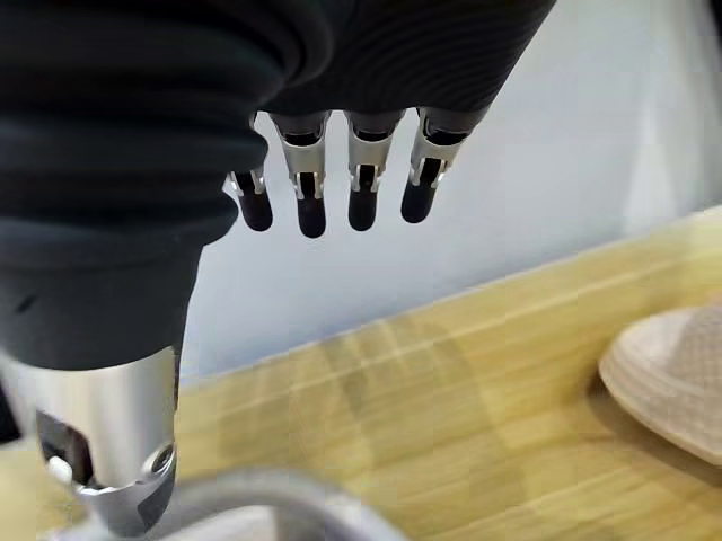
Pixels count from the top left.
> Find the distance between the point at 410,54 and the camera. In inches, please.
2.7 inches or so.
> Give me the depth of the point at 42,451. In inches, please.
Maybe 2.6 inches.
> Please report the distance between the lens and the point at 157,516. In inches, please.
About 3.3 inches.
> Need to know the nearer one: the point at 306,162 or the point at 397,40.
The nearer one is the point at 397,40.
> Tell me the distance from the viewpoint to the point at 164,407. In inches, please.
Somewhere near 2.8 inches.
> From where this photo was taken, how far away is the point at 32,484, in inches?
Looks like 5.9 inches.
> For the log: distance between the point at 397,40 and the point at 164,407, in inches?
Looks like 3.3 inches.
